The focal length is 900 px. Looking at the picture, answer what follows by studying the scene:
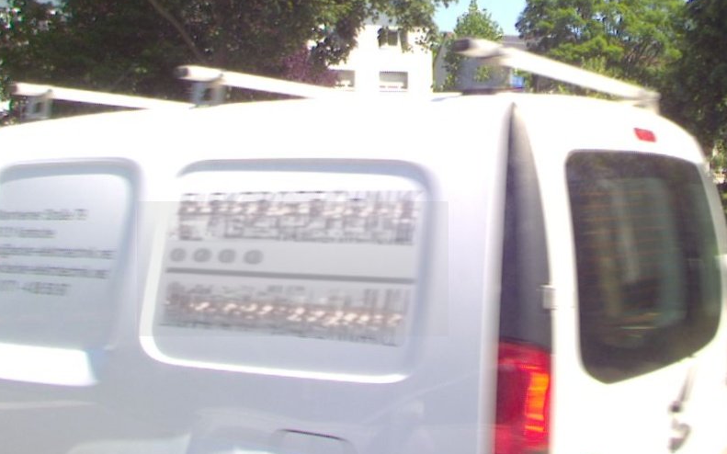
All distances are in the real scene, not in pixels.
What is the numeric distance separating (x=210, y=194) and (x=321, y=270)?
1.54 feet

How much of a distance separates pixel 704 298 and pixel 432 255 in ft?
2.82

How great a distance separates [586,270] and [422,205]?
15.8 inches

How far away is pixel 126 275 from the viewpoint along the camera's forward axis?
2.54 m

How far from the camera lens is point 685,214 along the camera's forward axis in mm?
2432

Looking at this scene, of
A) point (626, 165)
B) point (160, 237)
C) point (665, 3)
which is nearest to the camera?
point (626, 165)

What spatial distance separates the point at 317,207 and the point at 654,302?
5.21ft

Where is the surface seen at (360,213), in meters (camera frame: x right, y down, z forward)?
(0.00, -0.03, 2.17)

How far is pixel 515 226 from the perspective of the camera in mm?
1885

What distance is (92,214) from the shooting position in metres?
2.74

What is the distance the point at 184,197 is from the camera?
254cm

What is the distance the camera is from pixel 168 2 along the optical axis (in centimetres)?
1925

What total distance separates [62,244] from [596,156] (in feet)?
5.29

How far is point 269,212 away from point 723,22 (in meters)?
13.3

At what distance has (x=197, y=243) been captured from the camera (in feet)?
7.99

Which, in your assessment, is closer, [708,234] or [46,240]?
[708,234]

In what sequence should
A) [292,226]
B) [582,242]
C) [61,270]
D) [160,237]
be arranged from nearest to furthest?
[582,242]
[292,226]
[160,237]
[61,270]

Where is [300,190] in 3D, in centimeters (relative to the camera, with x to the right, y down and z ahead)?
(-16, -9, 232)

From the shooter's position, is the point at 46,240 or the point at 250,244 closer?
the point at 250,244

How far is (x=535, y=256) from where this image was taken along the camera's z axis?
184 centimetres

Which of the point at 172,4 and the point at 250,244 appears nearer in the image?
the point at 250,244

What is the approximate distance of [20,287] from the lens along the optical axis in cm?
284

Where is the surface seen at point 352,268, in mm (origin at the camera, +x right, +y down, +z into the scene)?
(-22, 94, 2132)
